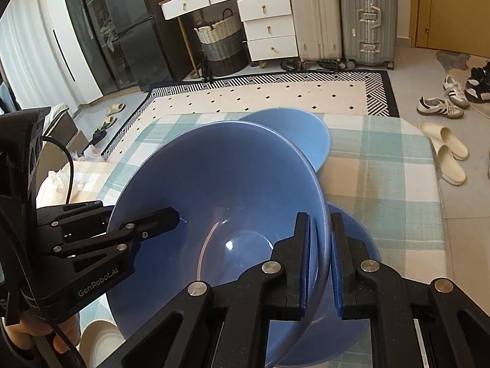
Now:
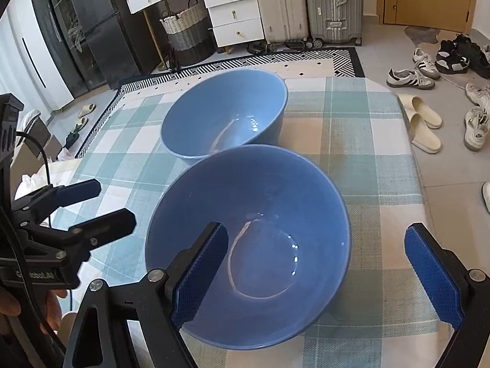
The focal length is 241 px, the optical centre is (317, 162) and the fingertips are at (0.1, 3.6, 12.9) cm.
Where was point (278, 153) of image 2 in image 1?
[320, 202]
